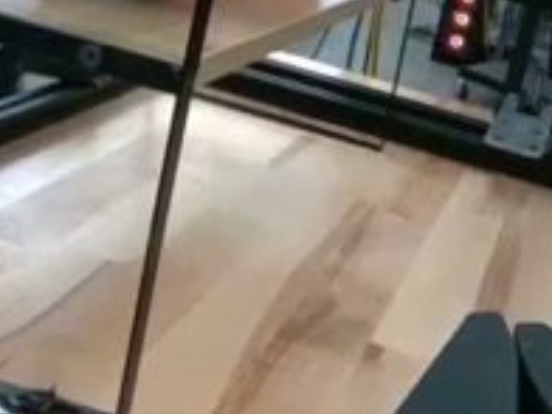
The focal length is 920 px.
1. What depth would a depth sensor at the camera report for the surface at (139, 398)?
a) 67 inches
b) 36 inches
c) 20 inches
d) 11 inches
c
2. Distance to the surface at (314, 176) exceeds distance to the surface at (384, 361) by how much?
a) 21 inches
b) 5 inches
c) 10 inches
c
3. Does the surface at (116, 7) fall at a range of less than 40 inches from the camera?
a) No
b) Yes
b
